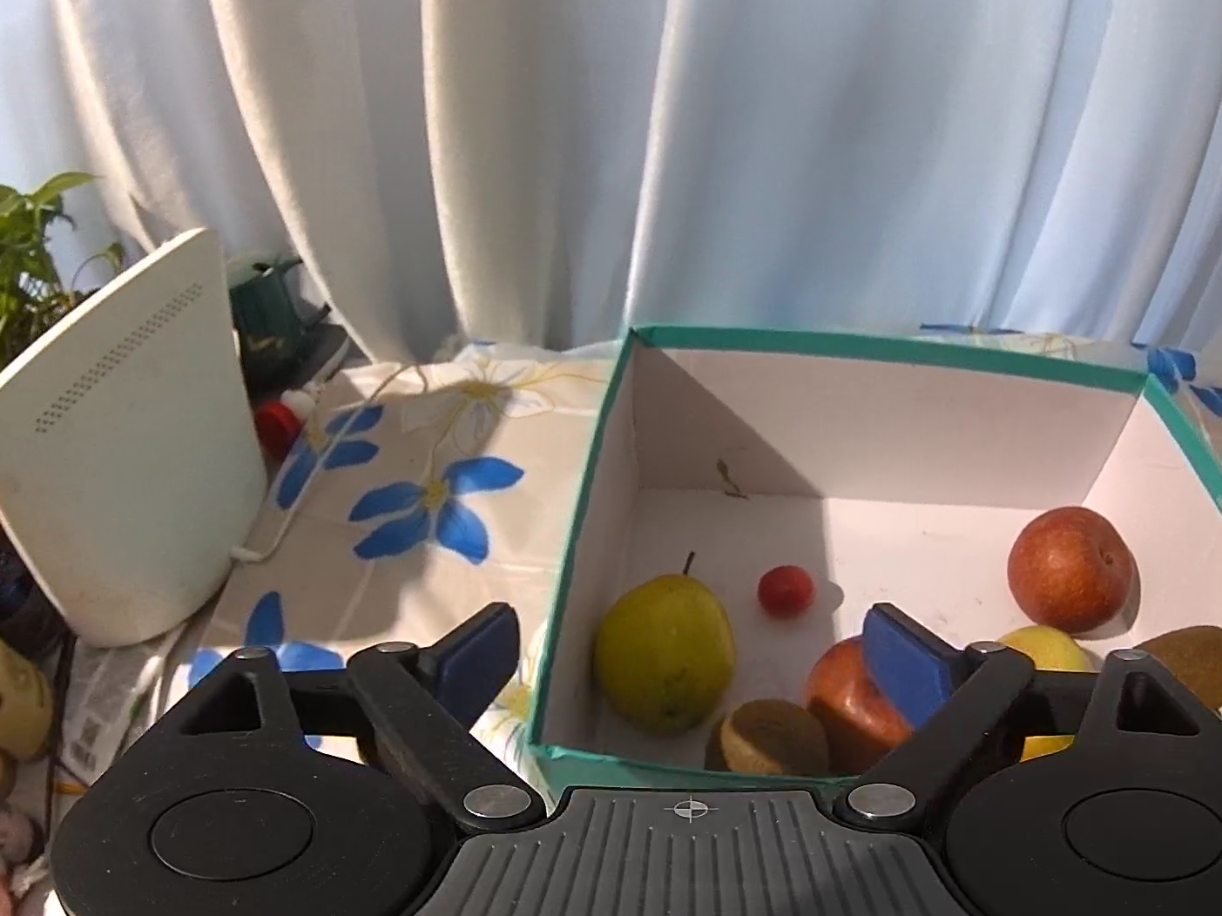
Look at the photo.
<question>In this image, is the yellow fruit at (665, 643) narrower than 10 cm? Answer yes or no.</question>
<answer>Yes</answer>
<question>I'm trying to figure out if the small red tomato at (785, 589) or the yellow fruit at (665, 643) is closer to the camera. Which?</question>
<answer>The yellow fruit</answer>
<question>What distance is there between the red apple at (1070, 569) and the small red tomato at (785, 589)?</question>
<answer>13.9 cm</answer>
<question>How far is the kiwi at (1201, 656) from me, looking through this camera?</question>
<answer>19.7 cm</answer>
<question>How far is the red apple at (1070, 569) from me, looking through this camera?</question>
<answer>26.6 cm</answer>
